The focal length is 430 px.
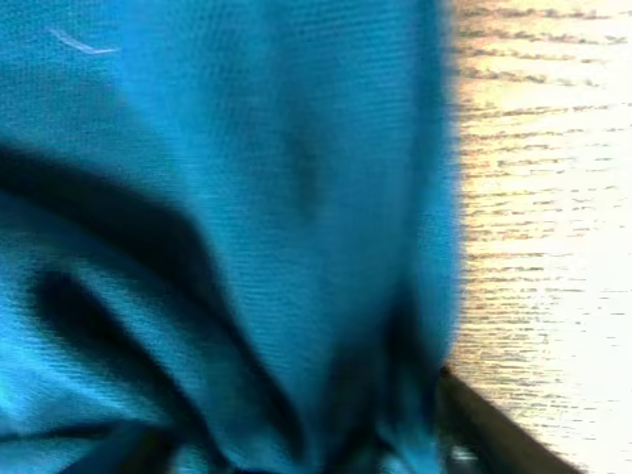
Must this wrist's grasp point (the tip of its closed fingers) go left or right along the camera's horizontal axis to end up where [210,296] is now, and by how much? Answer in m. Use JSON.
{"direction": "left", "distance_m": 0.024}

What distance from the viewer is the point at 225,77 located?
6.8cm

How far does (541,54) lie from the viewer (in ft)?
0.224

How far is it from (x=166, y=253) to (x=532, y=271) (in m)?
0.072

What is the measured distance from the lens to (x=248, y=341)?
87mm

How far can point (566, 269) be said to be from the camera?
79 millimetres

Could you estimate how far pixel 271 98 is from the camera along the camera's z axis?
6.9 cm

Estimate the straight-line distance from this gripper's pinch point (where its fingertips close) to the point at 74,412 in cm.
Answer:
6.1

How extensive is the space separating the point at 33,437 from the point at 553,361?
12.7cm

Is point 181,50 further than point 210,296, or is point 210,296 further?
point 210,296

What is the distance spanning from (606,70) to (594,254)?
0.032 metres

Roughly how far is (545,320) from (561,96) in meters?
0.043

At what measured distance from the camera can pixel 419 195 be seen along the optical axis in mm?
77

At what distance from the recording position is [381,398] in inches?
3.59

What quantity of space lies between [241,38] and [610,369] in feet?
0.306

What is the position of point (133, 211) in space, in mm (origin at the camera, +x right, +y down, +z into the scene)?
(-36, -5, 84)

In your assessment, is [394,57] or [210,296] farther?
[210,296]

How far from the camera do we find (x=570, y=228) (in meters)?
0.077

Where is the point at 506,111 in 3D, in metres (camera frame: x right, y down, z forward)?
(0.033, -0.022, 0.072)

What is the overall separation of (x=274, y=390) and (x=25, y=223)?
0.059m

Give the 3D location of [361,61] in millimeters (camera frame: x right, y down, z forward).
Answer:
(7, -28, 67)

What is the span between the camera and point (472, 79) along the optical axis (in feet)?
0.236

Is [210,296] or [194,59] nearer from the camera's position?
[194,59]

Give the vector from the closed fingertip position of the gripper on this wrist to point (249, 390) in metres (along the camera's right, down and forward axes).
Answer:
(-0.017, -0.002, -0.005)
